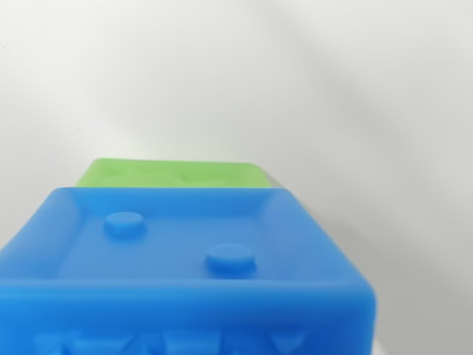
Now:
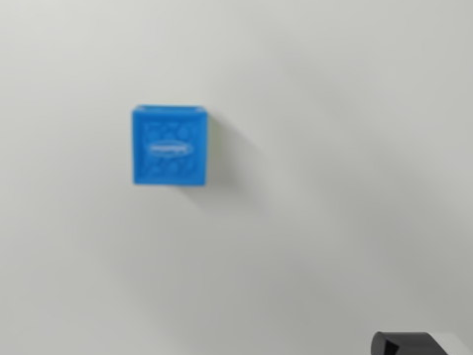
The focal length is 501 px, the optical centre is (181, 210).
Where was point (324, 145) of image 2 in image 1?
out of view
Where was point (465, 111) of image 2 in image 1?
out of view
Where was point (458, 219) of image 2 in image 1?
out of view
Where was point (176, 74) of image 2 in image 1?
[188, 77]
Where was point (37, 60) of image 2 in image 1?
out of view
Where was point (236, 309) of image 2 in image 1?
out of view
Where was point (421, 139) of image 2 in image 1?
out of view
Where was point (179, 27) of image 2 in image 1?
out of view
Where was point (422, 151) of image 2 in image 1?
out of view
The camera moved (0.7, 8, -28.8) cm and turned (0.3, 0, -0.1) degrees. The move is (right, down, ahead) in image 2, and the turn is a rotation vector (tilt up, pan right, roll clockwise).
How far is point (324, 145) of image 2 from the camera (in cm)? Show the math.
Match in image 1: out of view, so can't triangulate
Estimated depth ≈ 46.1 cm
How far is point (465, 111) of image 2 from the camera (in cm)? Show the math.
Match in image 1: out of view, so can't triangulate
Estimated depth ≈ 45.4 cm
